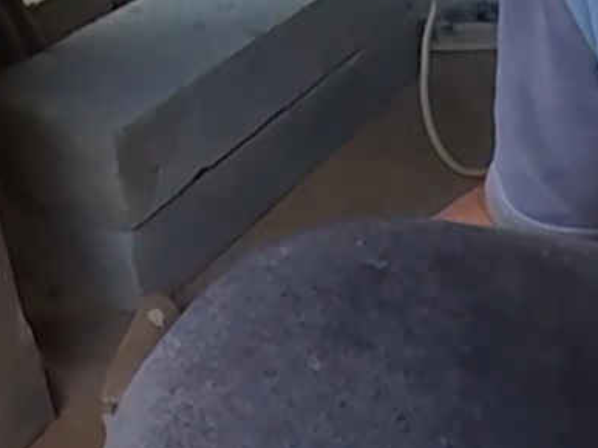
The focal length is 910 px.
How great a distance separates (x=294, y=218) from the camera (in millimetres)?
1045

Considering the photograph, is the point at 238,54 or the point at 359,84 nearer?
the point at 238,54

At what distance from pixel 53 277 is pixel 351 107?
422 millimetres

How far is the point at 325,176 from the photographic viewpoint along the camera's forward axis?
108.0 cm

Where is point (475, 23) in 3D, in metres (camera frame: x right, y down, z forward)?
(0.269, -0.306, 1.410)

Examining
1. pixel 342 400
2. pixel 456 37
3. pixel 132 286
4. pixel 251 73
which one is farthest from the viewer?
pixel 456 37

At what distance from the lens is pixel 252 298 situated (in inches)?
7.00

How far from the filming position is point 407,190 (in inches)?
47.57

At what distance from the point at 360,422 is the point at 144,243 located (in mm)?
689

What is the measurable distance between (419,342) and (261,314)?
0.108 feet

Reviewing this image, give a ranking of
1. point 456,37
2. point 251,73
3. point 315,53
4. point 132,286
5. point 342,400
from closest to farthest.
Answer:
point 342,400, point 132,286, point 251,73, point 315,53, point 456,37

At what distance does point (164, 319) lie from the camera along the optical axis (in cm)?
77.1

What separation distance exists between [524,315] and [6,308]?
0.580m

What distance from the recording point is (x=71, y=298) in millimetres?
896

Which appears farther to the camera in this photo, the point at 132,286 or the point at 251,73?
the point at 251,73

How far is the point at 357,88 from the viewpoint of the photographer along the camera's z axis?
110.7 centimetres

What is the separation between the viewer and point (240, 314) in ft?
0.580

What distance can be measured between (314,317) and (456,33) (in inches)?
50.82

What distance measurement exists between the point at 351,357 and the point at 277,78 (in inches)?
32.33

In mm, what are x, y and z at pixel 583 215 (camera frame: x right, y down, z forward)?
(124, -4, 406)

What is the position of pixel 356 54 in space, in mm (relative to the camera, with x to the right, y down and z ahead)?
(68, -203, 1098)

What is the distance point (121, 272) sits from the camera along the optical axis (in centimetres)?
80.3

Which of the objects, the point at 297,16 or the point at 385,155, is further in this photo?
the point at 385,155
